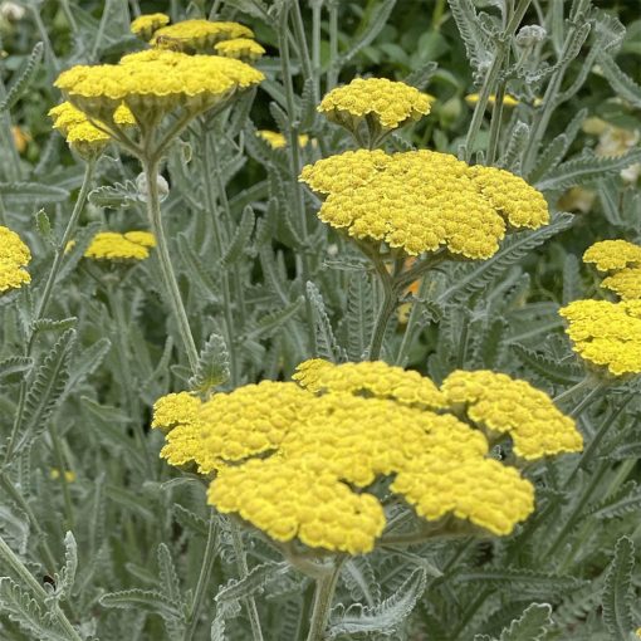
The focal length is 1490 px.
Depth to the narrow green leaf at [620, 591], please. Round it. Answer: 19 inches
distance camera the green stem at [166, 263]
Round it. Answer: 18 inches
